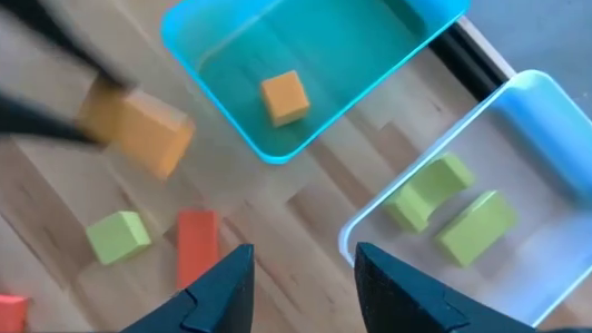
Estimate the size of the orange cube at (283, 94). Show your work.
True size ≈ 3.5 cm
Edge pixels: (276, 77), (294, 120)
Size in pixels = √((294 - 276)² + (120 - 77)²) = 47 px
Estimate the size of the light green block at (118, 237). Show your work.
True size ≈ 3.2 cm
Edge pixels: (108, 216), (128, 256)
Size in pixels = √((128 - 108)² + (256 - 216)²) = 45 px
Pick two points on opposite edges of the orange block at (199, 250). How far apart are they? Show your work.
True size ≈ 3.0 cm
Edge pixels: (178, 250), (217, 250)
Size in pixels = 217 - 178 = 39 px
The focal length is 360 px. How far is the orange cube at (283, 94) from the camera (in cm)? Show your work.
Depth = focal length × true size / size in pixels = 360 × 3.5 / 47 = 26.8 cm
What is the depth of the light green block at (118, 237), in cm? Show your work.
Depth = focal length × true size / size in pixels = 360 × 3.2 / 45 = 25.6 cm
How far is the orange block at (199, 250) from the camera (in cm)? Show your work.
Depth = focal length × true size / size in pixels = 360 × 3.0 / 39 = 27.7 cm
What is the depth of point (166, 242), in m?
0.290
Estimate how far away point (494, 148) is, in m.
0.305
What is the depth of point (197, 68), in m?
0.304
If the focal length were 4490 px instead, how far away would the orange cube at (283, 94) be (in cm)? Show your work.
Depth = focal length × true size / size in pixels = 4490 × 3.5 / 47 = 334.4 cm
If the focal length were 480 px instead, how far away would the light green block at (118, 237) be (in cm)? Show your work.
Depth = focal length × true size / size in pixels = 480 × 3.2 / 45 = 34.1 cm
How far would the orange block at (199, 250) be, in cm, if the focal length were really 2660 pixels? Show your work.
Depth = focal length × true size / size in pixels = 2660 × 3.0 / 39 = 204.6 cm
